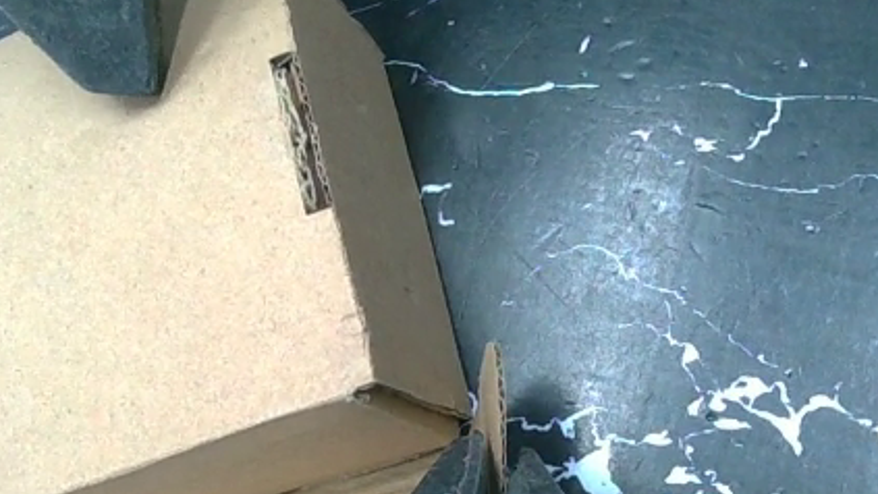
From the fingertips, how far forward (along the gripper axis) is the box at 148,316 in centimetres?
Approx. 1.1 cm
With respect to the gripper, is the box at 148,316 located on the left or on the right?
Left
